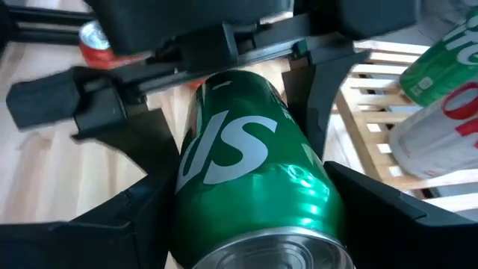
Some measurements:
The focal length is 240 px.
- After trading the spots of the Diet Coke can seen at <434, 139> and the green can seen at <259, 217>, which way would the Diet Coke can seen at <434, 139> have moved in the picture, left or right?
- left
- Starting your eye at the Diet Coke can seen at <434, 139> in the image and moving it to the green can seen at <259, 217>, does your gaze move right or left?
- left
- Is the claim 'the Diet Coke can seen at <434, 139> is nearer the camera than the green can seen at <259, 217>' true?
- no
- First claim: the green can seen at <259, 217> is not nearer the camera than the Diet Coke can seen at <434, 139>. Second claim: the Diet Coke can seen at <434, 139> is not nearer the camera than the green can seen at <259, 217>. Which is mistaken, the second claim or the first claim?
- the first claim
